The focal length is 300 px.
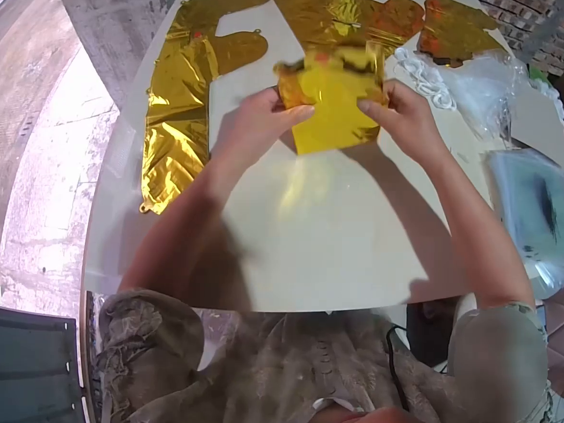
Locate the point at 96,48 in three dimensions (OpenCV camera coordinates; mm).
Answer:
(-851, -654, 952)

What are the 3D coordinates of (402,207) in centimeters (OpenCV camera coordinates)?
(40.4, -1.0, 93.8)

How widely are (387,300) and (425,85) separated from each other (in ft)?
1.39

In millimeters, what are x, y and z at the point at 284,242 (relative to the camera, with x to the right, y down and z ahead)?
(4, 43, 417)

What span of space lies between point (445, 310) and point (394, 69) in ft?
2.84

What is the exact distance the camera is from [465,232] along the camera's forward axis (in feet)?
1.01

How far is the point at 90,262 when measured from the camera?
1.422ft

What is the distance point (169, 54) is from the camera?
1.745 ft

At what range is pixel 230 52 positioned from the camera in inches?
20.80

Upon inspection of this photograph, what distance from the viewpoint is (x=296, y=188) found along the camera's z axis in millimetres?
443

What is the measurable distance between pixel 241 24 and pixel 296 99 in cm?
36.7

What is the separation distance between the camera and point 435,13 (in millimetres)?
603

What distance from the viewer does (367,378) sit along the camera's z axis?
292 millimetres

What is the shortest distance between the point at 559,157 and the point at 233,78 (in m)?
0.74

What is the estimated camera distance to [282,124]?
0.36 metres

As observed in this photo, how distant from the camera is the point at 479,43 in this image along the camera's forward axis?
56.5 cm
